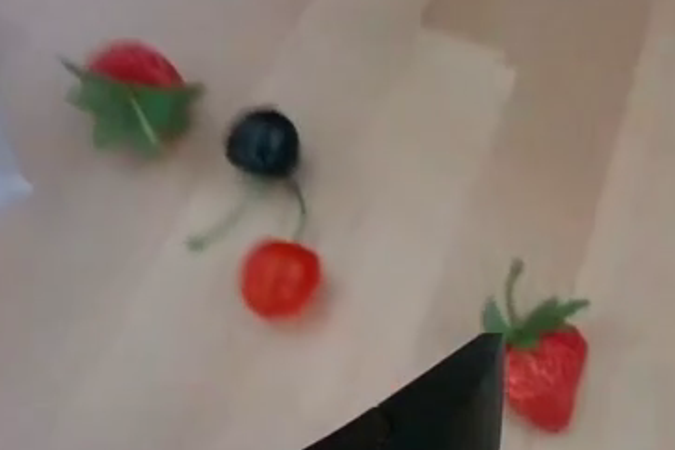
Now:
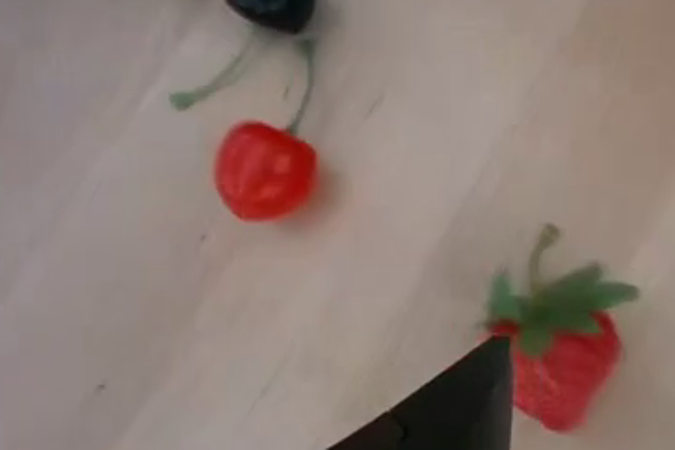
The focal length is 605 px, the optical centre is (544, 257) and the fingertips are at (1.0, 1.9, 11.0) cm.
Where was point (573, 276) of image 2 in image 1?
[537, 305]
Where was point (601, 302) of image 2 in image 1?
[565, 313]
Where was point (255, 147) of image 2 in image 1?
[273, 259]
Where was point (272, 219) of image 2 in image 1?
[288, 315]
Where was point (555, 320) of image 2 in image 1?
[532, 332]
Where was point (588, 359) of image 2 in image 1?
[568, 352]
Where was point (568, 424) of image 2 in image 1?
[560, 420]
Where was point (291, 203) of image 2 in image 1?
[302, 300]
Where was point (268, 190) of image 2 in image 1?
[285, 292]
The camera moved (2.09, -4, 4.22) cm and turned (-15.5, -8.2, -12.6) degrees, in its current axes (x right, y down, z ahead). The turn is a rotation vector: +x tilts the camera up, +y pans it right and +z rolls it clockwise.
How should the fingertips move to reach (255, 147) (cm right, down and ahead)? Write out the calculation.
Match in image 1: (273, 259)
Lens distortion: small
Corrected for the turn = (273, 259) rotated by (15.5, 8.2, 12.6) degrees = (385, 46)
Disparity in x = 385 − 255 = 130 px
Pixels from centre = 385 − 544 = -159 px
Depth = (focal length × move right − pixels from centre × move ahead) / disparity = (605 × 2.09 − (-159) × 4.22) / 130 = (1264.45 − (-670.98)) / 130 = 1935.43 / 130 = 14.9 cm
Right of the camera = (x − centre x) × depth / focal length = (255 − 544) × 14.9 / 605 = -7.1 cm
Down from the camera = (y − centre y) × depth / focal length = (147 − 257) × 14.9 / 605 = -2.7 cm
From the fingertips = (right, down, depth) − fingertips = (-7.1, -2.7, 14.9) − (1.0, 1.9, 11.0) = (-8.1, -4.6, 3.9) cm
If I closed now, would that point be between the fingertips? no
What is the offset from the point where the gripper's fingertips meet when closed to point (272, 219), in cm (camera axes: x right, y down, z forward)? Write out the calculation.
Match in image 1: (288, 315)
Lens distortion: small
Corrected for the turn = (288, 315) rotated by (15.5, 8.2, 12.6) degrees = (392, 105)
Disparity in x = 392 − 272 = 120 px
Pixels from centre = 392 − 544 = -152 px
Depth = (focal length × move right − pixels from centre × move ahead) / disparity = (605 × 2.09 − (-152) × 4.22) / 120 = (1264.45 − (-641.44)) / 120 = 1905.89 / 120 = 15.9 cm
Right of the camera = (x − centre x) × depth / focal length = (272 − 544) × 15.9 / 605 = -7.1 cm
Down from the camera = (y − centre y) × depth / focal length = (219 − 257) × 15.9 / 605 = -1.0 cm
From the fingertips = (right, down, depth) − fingertips = (-7.1, -1.0, 15.9) − (1.0, 1.9, 11.0) = (-8.1, -2.9, 4.9) cm
If I closed now, would that point be between the fingertips? no
